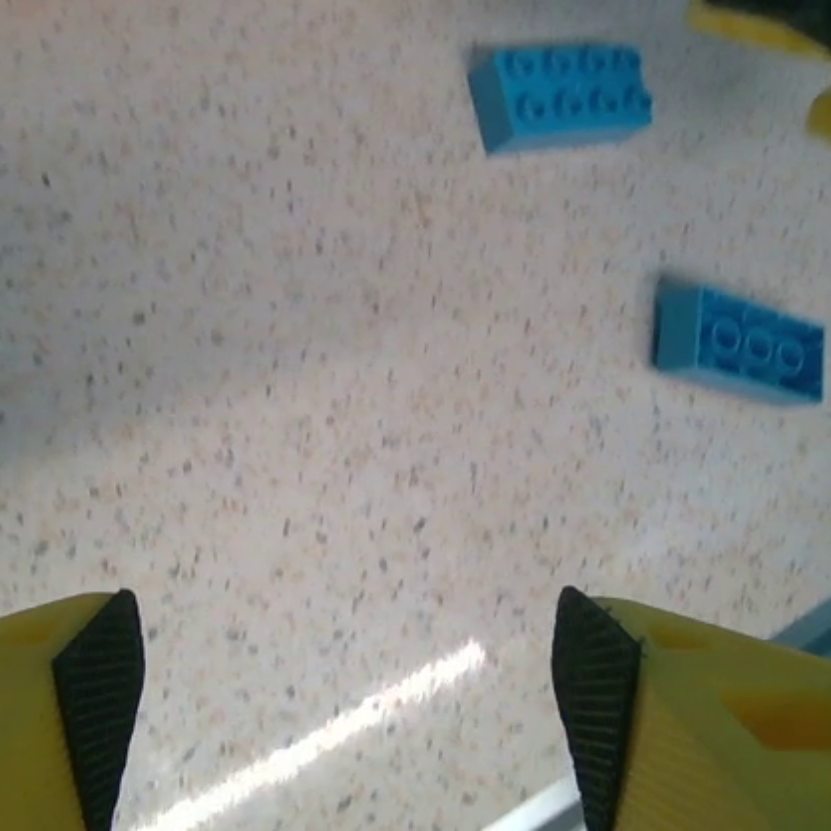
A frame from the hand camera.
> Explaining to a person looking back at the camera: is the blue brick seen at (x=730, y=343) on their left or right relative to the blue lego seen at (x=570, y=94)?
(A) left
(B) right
(A)
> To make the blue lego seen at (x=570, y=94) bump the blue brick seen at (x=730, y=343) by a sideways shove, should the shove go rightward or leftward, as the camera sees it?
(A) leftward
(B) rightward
(B)
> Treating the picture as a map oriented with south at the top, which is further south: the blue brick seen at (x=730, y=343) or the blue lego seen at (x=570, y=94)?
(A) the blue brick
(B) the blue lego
(B)
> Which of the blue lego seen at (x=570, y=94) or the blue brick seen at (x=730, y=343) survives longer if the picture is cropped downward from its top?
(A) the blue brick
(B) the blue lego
(A)
